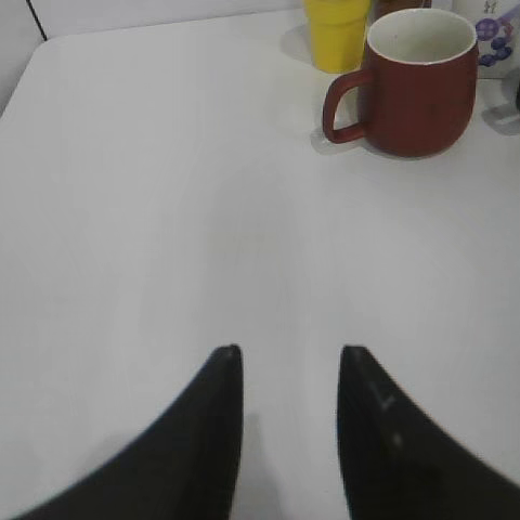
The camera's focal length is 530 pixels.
Q1. left or right for the squat dark red ceramic cup at (416, 81)
A1. Easy: right.

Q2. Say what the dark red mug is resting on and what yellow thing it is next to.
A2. The dark red mug is on a white table, next to a yellow cup-like container.

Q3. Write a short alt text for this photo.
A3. A gripper reaches over a mostly empty white table with a few cups at its far edge.

Q4. remaining gripper advance to the small yellow paper cup at (338, 30) in cm?
A4. It's 41.3cm.

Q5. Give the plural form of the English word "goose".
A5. Geese

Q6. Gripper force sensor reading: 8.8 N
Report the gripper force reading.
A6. 8.8 N

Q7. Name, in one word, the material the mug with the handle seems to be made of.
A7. Ceramic

